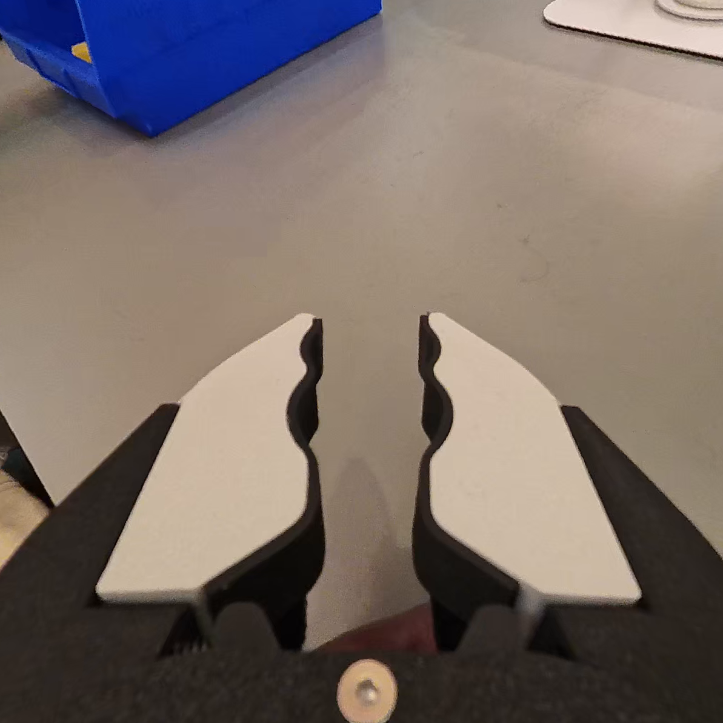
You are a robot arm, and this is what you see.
If I'm looking through this camera, how far away is the surface at (576,274) (centimetres)? Roughly is fine.

approximately 24 cm

Seen from the camera, which is farther off, the surface at (85,381) or the bin near (232,26)?

the bin near (232,26)

Which is the more faraway one, the grey table near (610,214) or the surface at (428,11)?

the surface at (428,11)

Please tell me the depth of the surface at (533,417) as seen from the camera. Report lengths in centimetres. Roughly is fine.

approximately 9 cm

How much distance separates the camera from the surface at (575,502) (centimetres)? Roughly is fine.

approximately 7 cm

